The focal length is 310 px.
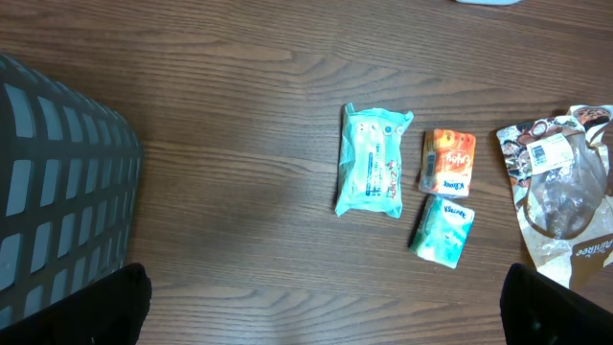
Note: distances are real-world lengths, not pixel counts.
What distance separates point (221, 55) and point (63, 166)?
0.225 metres

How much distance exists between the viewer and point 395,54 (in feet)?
1.227

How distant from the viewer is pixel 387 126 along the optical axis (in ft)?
1.161

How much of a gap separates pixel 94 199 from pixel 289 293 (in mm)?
242

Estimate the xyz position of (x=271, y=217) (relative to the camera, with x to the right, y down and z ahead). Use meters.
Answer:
(-0.043, 0.052, 0.370)

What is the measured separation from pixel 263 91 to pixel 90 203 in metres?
0.211

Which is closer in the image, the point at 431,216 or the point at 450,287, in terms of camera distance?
the point at 431,216

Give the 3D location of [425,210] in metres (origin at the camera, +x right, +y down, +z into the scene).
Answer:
(0.144, 0.045, 0.379)

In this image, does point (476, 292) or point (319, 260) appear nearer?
point (319, 260)

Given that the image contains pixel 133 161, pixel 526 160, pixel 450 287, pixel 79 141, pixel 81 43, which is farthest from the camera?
pixel 450 287

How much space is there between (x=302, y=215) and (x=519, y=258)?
29.7 centimetres

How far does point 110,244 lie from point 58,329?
0.795ft

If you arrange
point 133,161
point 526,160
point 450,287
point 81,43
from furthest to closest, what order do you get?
point 450,287, point 526,160, point 81,43, point 133,161

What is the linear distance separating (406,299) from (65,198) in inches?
14.71

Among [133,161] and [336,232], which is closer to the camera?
[133,161]

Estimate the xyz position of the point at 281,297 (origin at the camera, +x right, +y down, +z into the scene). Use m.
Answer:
(-0.032, 0.151, 0.378)

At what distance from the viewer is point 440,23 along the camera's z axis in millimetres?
378

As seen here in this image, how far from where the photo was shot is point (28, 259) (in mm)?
158

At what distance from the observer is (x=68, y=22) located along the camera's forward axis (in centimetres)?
33.3

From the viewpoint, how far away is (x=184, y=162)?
356mm

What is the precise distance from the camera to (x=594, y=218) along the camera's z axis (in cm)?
38.3

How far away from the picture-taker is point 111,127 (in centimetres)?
24.6

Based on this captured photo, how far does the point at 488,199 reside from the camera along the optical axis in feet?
1.308
